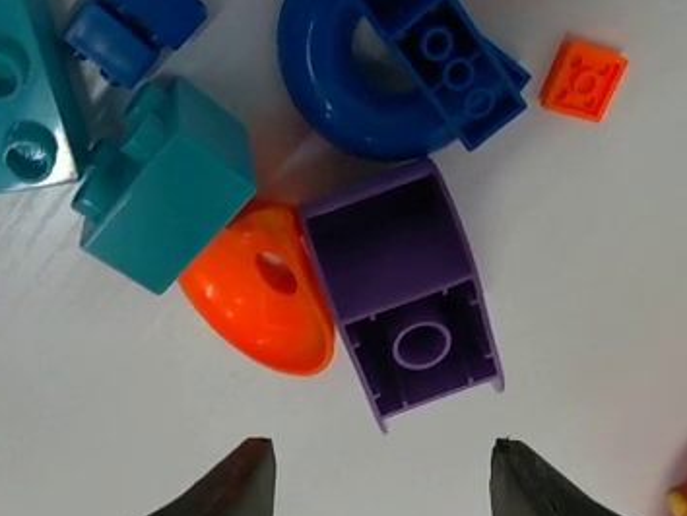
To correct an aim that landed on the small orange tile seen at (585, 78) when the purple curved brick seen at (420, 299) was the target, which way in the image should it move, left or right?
Left
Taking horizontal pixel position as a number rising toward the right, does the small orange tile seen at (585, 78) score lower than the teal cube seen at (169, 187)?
No
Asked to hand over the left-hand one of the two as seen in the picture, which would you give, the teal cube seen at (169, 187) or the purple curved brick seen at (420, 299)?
The teal cube
